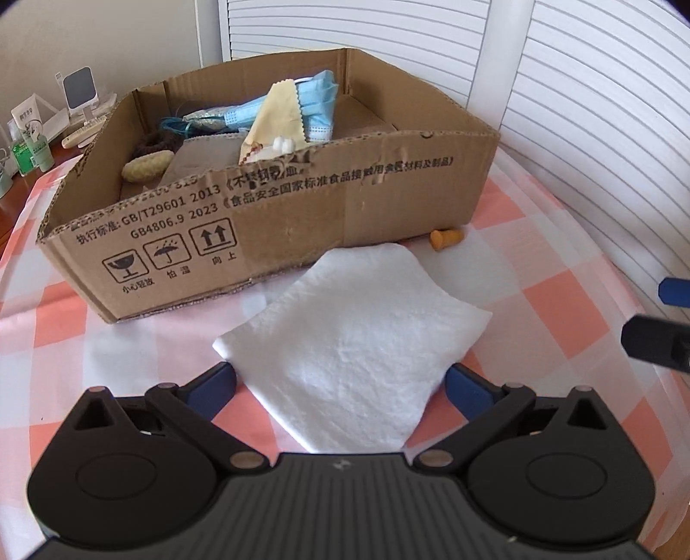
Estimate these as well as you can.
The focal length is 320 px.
Q: depth from camera for pixel (84, 412)
I need it in cm.
A: roughly 6.4 centimetres
Q: How much more remote from the camera is pixel (259, 275) than pixel (417, 148) (cm)?
A: roughly 3.2 centimetres
Q: If I'm looking through this camera, how far away is pixel (434, 347) (cm)?
A: roughly 14.1 centimetres
